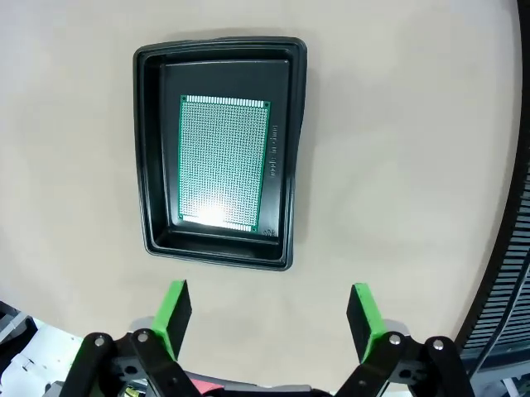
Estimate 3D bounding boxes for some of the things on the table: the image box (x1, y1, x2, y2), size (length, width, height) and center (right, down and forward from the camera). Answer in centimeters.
1. black plastic tray: [133, 37, 306, 270]; [18.9, 14.0, 3.0]; [-4.0, -3.6, 24.4] cm

